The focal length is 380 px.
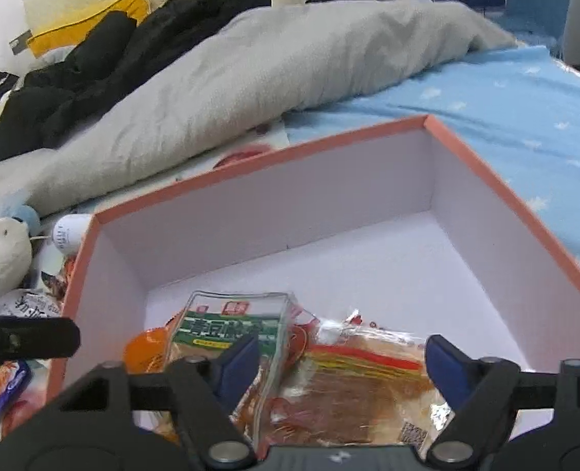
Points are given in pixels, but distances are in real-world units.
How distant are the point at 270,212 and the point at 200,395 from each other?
30.1 centimetres

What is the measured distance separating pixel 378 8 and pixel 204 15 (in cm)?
39.2

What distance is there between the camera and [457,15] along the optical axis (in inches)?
23.67

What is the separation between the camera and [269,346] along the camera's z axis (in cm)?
25.9

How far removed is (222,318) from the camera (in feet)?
0.951

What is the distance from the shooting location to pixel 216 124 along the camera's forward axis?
0.543 metres

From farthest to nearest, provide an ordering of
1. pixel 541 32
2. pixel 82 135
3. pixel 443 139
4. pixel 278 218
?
pixel 541 32, pixel 82 135, pixel 278 218, pixel 443 139

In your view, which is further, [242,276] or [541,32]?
[541,32]

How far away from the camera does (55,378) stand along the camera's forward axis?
210 mm

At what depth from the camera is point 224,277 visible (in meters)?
0.398

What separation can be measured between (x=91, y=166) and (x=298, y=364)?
469 millimetres

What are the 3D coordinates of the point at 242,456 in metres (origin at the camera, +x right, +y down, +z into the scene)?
(-0.009, 0.036, 0.055)

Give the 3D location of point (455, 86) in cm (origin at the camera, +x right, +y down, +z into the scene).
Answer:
(27.9, -26.5, 58.2)

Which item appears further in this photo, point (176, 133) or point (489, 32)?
point (489, 32)

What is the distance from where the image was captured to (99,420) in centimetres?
6.1

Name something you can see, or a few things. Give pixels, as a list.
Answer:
- clear red-striped packet (367, 385)

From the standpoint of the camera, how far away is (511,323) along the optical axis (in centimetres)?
26.6

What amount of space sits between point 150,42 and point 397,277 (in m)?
0.703
